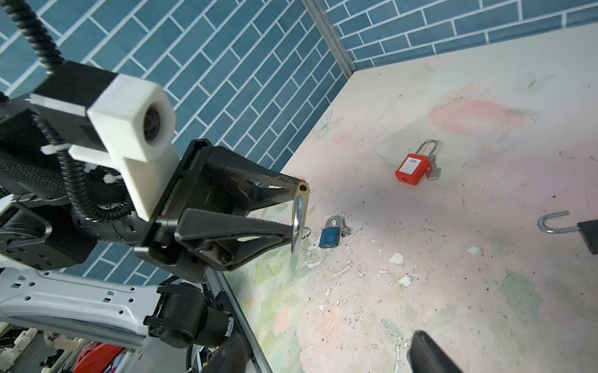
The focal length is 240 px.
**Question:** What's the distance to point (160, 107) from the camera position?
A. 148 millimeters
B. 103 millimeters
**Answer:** A.

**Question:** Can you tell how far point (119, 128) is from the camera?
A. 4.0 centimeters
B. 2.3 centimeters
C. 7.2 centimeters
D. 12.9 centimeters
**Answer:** D.

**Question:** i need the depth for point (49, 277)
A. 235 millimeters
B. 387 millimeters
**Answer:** B.

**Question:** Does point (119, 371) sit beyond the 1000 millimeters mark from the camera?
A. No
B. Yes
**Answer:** A.

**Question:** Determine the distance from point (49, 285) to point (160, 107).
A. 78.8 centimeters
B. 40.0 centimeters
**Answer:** B.

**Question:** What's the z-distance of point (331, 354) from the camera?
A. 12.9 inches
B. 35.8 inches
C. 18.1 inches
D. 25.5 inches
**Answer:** A.

